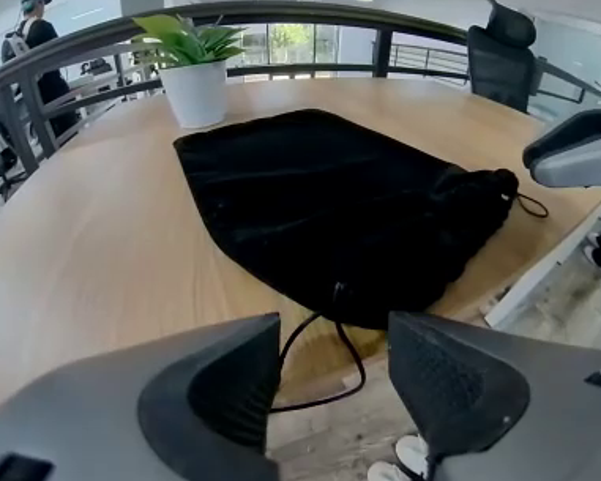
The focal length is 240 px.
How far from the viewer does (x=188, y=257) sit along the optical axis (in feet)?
0.535

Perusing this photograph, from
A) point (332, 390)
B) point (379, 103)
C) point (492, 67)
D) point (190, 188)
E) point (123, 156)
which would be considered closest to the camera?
point (332, 390)

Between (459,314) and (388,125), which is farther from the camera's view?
(388,125)

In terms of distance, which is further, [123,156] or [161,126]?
[161,126]

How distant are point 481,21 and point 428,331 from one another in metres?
6.054

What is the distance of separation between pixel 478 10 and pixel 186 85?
19.847 ft

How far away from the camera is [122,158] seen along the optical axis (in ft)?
0.929

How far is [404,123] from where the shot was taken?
0.344 meters

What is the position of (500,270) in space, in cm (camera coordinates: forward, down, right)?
(13.7, 2.7, 14.1)

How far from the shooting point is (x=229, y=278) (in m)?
0.151

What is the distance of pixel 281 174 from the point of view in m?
0.217

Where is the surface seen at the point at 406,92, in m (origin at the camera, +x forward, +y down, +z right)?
(0.548, -0.418, 0.294)

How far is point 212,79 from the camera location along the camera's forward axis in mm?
292

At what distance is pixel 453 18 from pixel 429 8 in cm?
62.3

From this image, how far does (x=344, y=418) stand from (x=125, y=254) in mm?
178

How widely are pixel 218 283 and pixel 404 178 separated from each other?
0.595 feet

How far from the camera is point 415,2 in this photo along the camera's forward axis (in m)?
3.317

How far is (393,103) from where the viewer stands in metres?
0.442

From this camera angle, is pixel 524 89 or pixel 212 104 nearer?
pixel 212 104

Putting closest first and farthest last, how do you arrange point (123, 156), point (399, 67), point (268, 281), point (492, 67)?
point (268, 281) < point (123, 156) < point (492, 67) < point (399, 67)

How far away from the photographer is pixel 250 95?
49.2 centimetres

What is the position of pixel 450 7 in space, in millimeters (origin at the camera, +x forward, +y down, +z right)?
(2916, -4872, 3053)

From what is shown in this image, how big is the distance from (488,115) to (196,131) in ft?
2.082
